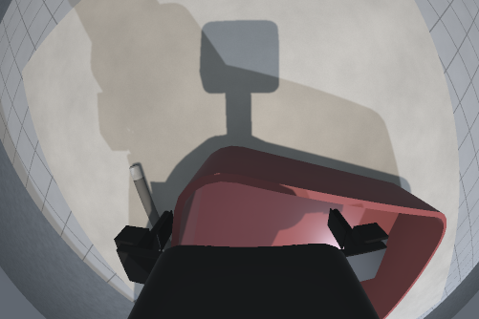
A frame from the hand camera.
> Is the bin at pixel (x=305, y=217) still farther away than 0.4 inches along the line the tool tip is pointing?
yep
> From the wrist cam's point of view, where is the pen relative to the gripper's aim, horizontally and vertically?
3.2 inches to the left and 0.3 inches up
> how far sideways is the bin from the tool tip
1.7 inches to the right
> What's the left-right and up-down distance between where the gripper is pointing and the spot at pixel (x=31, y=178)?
10.6 inches to the left and 0.3 inches up
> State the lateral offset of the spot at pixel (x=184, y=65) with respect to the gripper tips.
1.9 inches to the left
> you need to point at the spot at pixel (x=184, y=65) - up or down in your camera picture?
up
